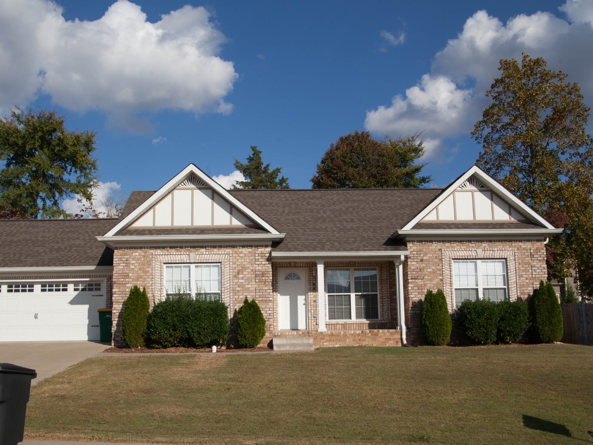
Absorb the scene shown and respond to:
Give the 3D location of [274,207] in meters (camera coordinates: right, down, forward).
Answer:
(-0.82, -0.56, 20.06)

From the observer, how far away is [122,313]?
16078 mm

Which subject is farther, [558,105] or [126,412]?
[558,105]

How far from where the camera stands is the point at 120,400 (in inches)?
378

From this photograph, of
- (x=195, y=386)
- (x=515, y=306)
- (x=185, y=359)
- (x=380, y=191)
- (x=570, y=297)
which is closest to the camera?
(x=195, y=386)

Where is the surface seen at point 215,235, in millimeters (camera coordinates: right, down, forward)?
(-2463, 401, 16232)

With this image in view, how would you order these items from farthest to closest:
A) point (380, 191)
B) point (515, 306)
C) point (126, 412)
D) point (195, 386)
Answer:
point (380, 191) > point (515, 306) > point (195, 386) > point (126, 412)

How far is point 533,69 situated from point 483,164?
5.27 metres

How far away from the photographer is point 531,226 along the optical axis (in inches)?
683

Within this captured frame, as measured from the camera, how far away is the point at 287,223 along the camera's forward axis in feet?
61.7

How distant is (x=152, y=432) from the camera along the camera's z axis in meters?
7.65

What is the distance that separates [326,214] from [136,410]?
466 inches

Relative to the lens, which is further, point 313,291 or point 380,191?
point 380,191

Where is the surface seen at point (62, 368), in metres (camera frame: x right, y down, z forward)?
(-5.57, 3.46, 12.64)

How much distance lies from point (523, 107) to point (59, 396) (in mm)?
25554

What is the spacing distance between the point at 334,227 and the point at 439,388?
8796 millimetres

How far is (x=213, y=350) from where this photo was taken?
15230mm

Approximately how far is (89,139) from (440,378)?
107 feet

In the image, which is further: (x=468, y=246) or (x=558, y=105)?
(x=558, y=105)

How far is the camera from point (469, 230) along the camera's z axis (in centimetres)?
1688

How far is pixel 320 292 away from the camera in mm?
17318

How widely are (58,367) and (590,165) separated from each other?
2571cm

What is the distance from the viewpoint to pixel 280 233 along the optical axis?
16.6 metres
